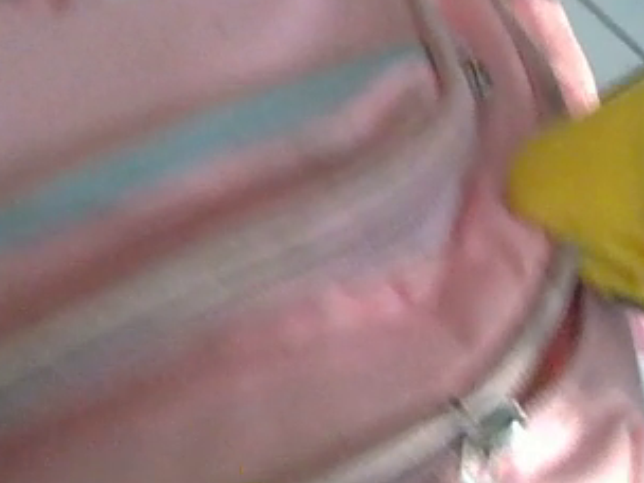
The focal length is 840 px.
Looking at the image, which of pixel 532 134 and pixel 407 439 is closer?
pixel 407 439

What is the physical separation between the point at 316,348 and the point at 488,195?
0.165ft

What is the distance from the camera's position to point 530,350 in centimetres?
16.6

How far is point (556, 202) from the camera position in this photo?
16.6cm

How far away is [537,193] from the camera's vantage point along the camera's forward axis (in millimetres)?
171

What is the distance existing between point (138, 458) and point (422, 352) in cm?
5.7

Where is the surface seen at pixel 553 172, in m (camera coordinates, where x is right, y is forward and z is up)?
(0.048, 0.168, 0.014)

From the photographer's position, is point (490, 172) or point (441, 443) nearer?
point (441, 443)

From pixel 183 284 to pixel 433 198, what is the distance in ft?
0.179

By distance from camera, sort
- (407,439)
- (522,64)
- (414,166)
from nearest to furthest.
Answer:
(407,439)
(414,166)
(522,64)

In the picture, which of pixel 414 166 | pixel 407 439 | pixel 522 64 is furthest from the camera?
pixel 522 64

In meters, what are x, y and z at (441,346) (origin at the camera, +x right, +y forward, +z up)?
(0.024, 0.167, -0.021)

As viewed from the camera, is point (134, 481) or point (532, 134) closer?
point (134, 481)

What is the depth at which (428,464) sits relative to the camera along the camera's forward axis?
15.7 cm

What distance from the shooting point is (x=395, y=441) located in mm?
156

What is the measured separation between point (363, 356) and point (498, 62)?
90 mm

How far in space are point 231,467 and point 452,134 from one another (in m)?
0.084

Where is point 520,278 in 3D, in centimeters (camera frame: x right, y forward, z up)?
(4.1, 17.1, -0.8)

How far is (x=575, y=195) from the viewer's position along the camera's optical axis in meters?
0.162

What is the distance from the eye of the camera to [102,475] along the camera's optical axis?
6.42 inches

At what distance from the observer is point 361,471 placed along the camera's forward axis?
15.3cm

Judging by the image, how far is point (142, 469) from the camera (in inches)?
6.37

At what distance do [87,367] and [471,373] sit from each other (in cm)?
7.5
